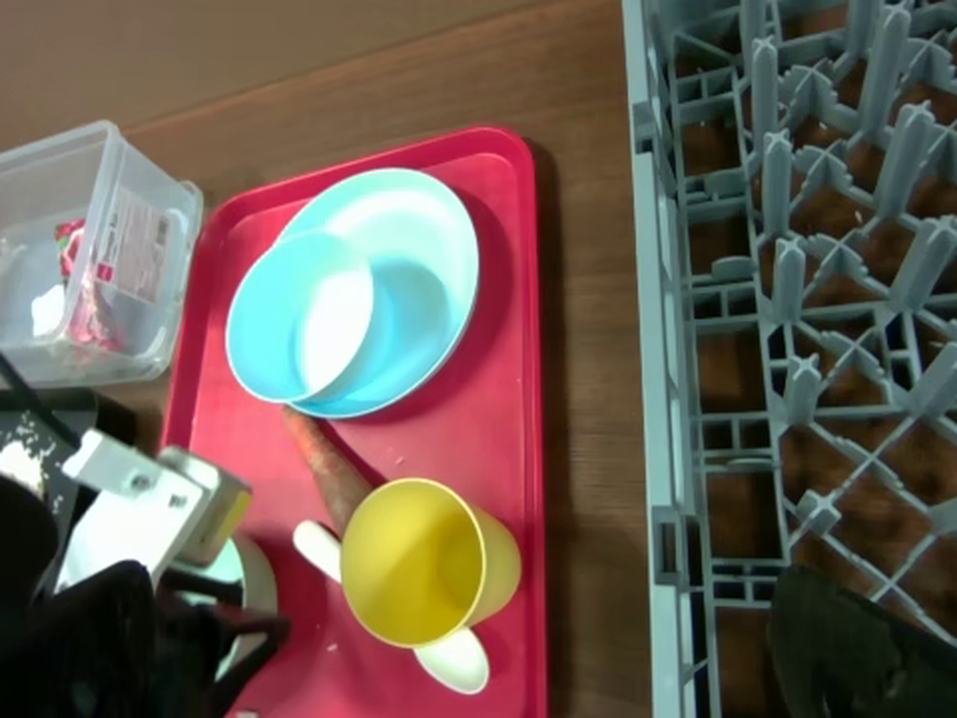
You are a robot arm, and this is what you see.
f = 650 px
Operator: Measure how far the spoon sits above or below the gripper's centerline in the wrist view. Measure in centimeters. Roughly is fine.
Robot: down 22 cm
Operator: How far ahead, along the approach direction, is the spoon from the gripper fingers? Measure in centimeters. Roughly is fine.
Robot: around 18 cm
